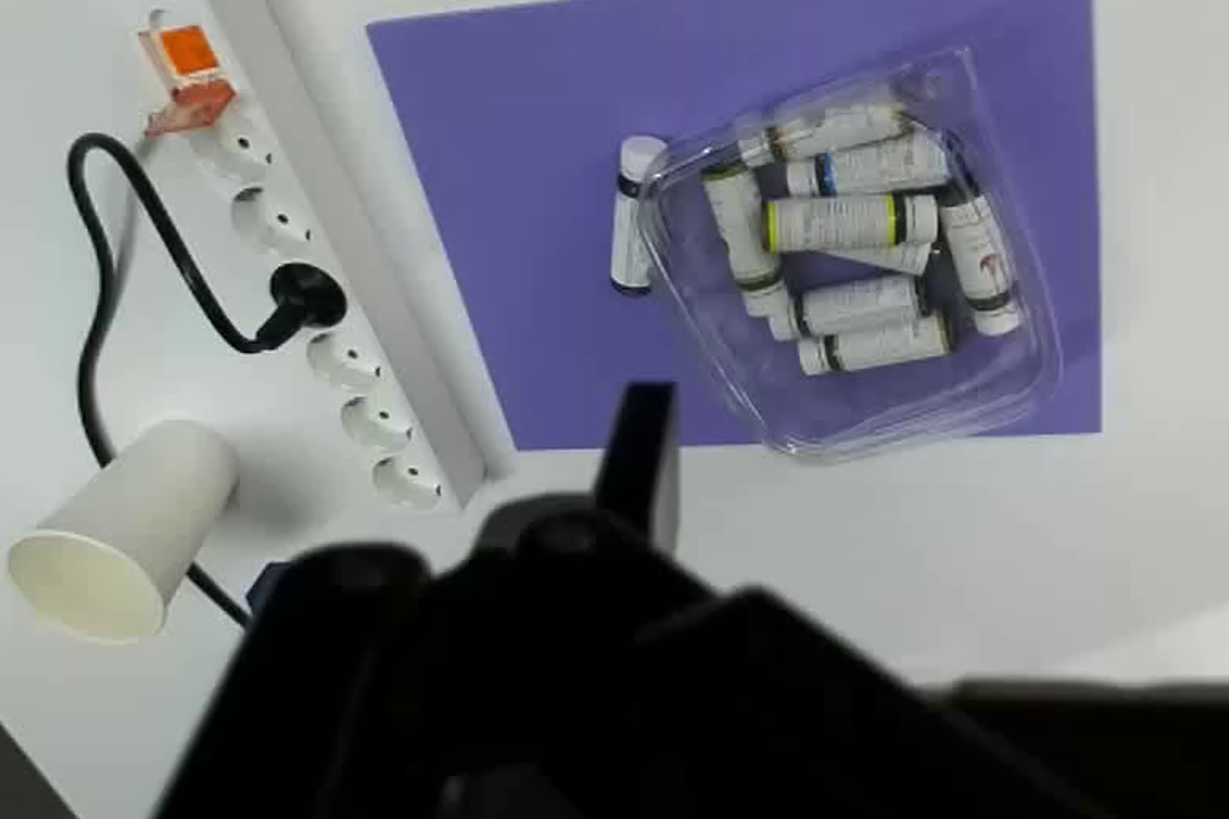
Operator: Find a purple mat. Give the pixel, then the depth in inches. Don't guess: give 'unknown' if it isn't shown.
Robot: x=520, y=118, 22.2 inches
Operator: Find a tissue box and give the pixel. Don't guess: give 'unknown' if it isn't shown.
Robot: unknown
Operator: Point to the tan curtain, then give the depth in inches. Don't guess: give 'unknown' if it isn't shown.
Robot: unknown
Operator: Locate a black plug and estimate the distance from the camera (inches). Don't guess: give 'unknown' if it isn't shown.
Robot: x=302, y=296, 23.4 inches
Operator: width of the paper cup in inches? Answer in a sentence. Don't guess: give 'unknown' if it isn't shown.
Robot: That'd be about 3.0 inches.
